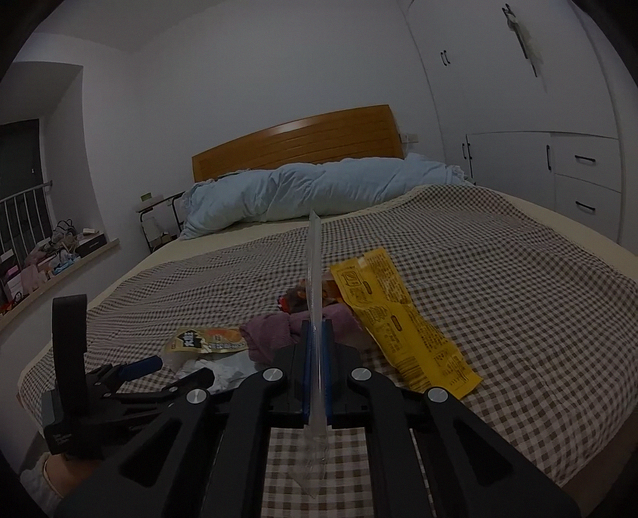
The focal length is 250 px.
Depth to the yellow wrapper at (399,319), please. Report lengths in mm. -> 239
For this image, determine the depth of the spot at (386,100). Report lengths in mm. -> 1688
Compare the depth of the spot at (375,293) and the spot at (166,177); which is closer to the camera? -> spot at (375,293)
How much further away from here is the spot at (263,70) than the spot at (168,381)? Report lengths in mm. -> 1362
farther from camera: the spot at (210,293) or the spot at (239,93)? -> spot at (239,93)
